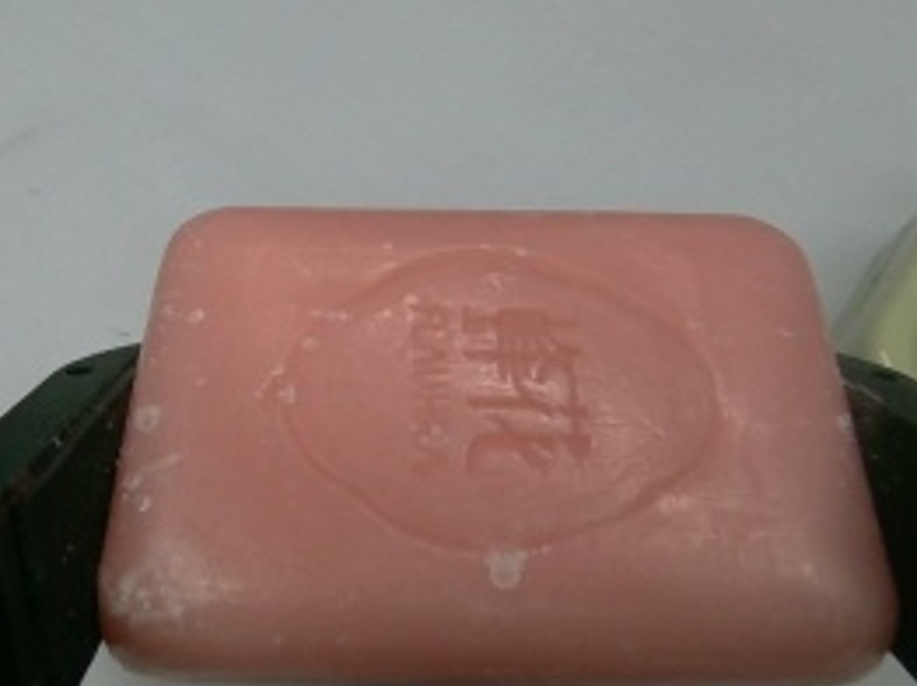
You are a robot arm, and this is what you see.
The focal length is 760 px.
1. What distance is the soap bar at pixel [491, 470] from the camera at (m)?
~0.07 m
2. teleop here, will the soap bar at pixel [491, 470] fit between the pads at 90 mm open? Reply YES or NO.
YES
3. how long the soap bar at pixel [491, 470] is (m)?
~0.07 m
